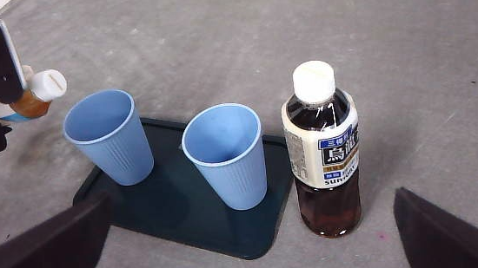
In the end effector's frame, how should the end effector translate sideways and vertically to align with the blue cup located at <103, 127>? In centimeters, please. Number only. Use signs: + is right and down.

(-18.8, 12.9)

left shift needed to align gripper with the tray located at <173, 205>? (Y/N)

Y

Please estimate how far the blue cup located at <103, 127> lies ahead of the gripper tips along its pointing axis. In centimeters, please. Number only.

34.8

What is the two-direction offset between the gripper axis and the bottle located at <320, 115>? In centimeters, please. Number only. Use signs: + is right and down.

(5.1, 4.1)

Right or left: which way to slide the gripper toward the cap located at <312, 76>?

right

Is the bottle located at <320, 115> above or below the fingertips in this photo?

above

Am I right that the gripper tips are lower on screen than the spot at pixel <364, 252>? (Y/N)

N

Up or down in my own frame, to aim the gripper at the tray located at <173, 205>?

down

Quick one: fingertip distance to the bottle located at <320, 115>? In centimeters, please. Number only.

18.3

